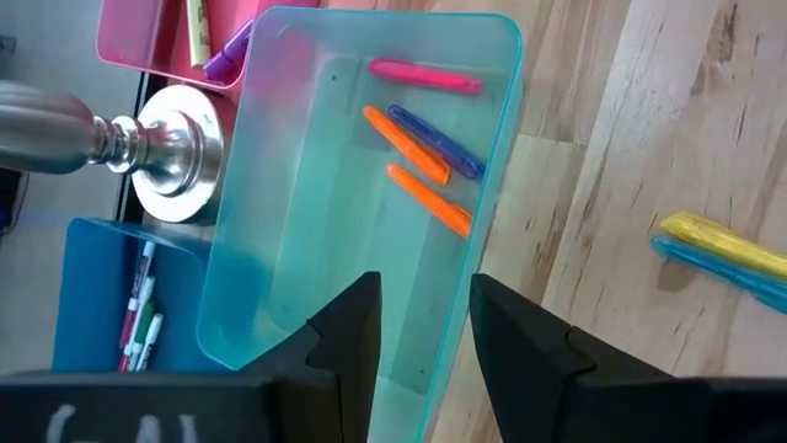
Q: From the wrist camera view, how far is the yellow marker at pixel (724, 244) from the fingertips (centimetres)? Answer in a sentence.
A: From the end effector fingertips to the yellow marker at pixel (724, 244) it is 19.1 cm.
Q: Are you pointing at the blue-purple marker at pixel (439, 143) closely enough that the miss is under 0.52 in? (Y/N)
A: N
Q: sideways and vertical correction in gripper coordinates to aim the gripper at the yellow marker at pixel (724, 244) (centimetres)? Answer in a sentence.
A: To line the gripper up with the yellow marker at pixel (724, 244) in its own frame, it should move 16.3 cm to the right and 2.5 cm down.
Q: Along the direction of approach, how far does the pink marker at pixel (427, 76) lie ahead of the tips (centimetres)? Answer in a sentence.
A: Ignoring sideways offset, the pink marker at pixel (427, 76) is ahead of the fingertips along the tool axis by 20.1 cm.
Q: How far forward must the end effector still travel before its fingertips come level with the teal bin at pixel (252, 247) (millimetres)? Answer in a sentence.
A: Only counting the approach direction, the teal bin at pixel (252, 247) is forward of the fingertip plane by 203 mm.
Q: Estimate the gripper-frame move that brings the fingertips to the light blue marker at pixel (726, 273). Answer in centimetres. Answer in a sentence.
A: In gripper coordinates, the offset from the fingertips to the light blue marker at pixel (726, 273) is 16.5 cm to the right, 4.1 cm down and 9.3 cm forward.
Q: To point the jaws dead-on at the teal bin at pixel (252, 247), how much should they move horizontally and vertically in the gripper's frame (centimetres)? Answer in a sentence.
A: Aligning the claw with the teal bin at pixel (252, 247) in the gripper's frame takes 12.9 cm to the left and 7.3 cm down.
